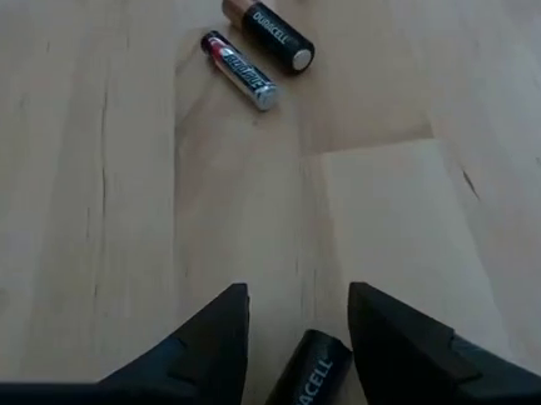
Pulled directly away from the camera, would the dark battery @ x=309, y=383 lead the way ahead of the small battery @ x=234, y=65? Format: JSON
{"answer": "no"}
Suppose you list the objects from nearest to farthest relative to the camera. Is the dark battery @ x=309, y=383 listed earlier than the small battery @ x=234, y=65? Format: JSON
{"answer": "yes"}
